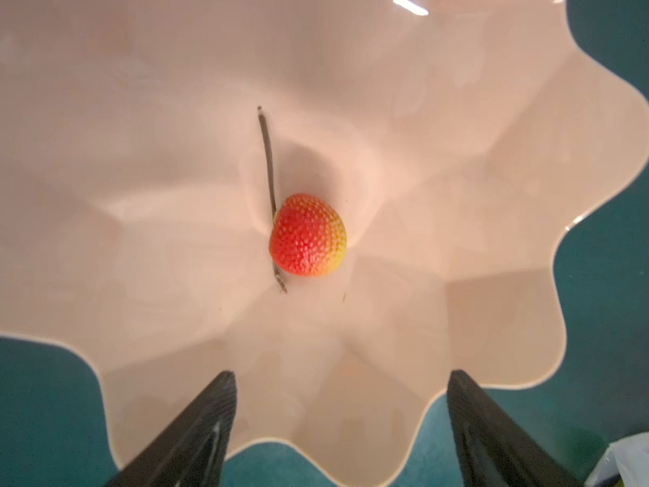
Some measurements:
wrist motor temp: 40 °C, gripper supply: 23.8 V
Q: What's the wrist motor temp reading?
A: The wrist motor is at 40 °C.
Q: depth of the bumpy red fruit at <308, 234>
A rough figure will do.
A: 14 cm
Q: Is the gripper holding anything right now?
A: No, nothing between the fingers.
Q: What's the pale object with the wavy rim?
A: It's a glossy, light pinkish bowl or dish with a scalloped edge.
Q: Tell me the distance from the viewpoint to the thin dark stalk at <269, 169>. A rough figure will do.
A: 15 cm
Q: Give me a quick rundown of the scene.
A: A pale scalloped bowl sits on a dark teal surface, with a red and yellow strawberry-like fruit and a thin dark stalk inside it. Two dark gripper fingers show at the bottom edge, and part of a whitish item is visible in the lower right corner.
